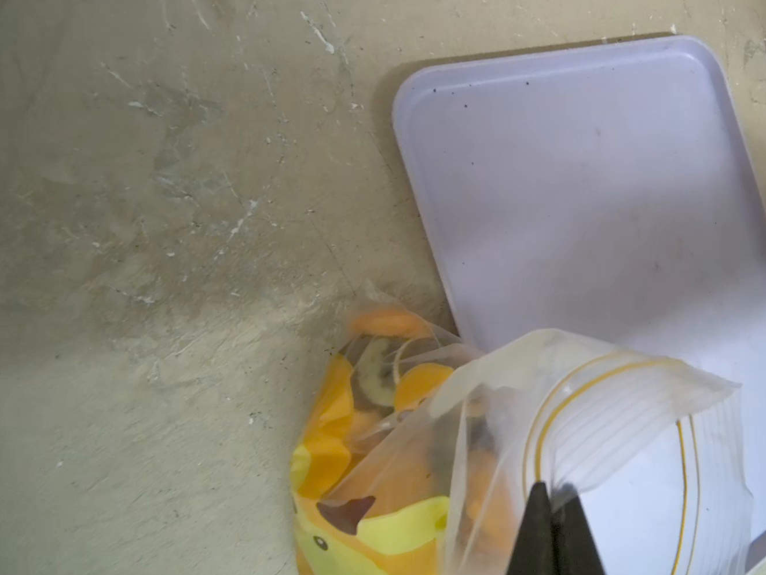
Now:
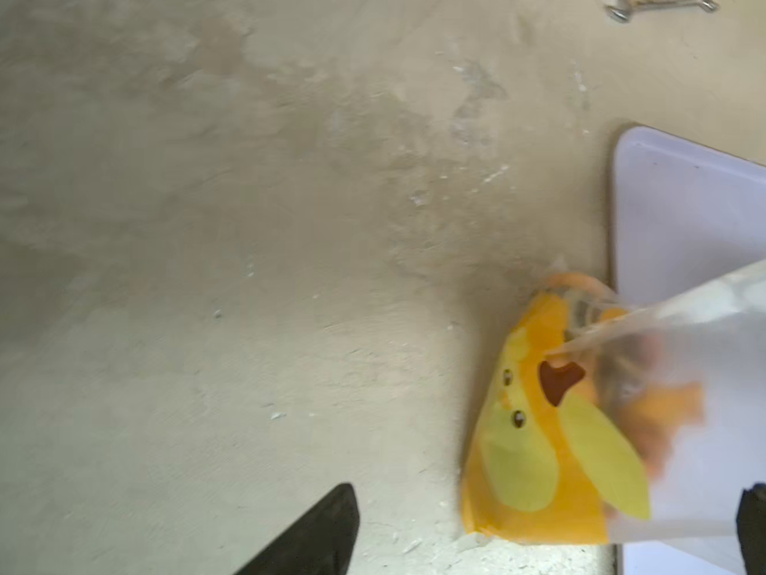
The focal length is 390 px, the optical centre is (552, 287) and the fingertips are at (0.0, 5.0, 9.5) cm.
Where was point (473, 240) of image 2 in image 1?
[242, 312]
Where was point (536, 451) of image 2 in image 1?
[352, 563]
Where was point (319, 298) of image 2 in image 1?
[66, 463]
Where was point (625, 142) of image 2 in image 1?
[405, 101]
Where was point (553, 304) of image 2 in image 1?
[341, 381]
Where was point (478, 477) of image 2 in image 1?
out of view
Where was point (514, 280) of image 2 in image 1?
[316, 333]
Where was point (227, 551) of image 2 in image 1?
out of view
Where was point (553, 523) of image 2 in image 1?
out of view
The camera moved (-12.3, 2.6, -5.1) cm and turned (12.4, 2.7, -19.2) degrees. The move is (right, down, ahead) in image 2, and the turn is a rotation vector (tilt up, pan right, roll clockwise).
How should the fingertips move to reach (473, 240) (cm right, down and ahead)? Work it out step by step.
In image 1: (242, 312)
Lens distortion: small
Without the rotation = (242, 312) rotated by (-12.4, -2.7, 19.2) degrees = (204, 286)
Disparity in x = 204 - 473 = -269 px
Pixels from centre = 204 - 552 = -348 px
Depth = (focal length * move right - pixels from centre * move ahead) / disparity = (390 * (-12.3) - (-348) * (-5.1)) / (-269) = (-4797 - 1774.8) / (-269) = -6571.8 / (-269) = 24.4 cm
Right of the camera ~ -4.9 cm
Down from the camera ~ -2.7 cm
From the fingertips = (right, down, depth) - fingertips = (-4.9, -2.7, 24.4) - (0.0, 5.0, 9.5) = (-4.9, -7.7, 14.9) cm
Would the fingertips close on that exact spot? no
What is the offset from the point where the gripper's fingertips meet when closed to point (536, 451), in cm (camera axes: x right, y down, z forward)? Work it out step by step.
In image 1: (352, 563)
Lens distortion: small
Without the rotation = (352, 563) rotated by (-12.4, -2.7, 19.2) degrees = (173, 614)
Disparity in x = 173 - 536 = -363 px
Pixels from centre = 173 - 552 = -379 px
Depth = (focal length * move right - pixels from centre * move ahead) / disparity = (390 * (-12.3) - (-379) * (-5.1)) / (-363) = (-4797 - 1932.9) / (-363) = -6729.9 / (-363) = 18.5 cm
Right of the camera ~ -0.7 cm
Down from the camera ~ 7.3 cm
From the fingertips = (right, down, depth) - fingertips = (-0.7, 7.3, 18.5) - (0.0, 5.0, 9.5) = (-0.7, 2.3, 9.0) cm
Would the fingertips close on that exact spot? no
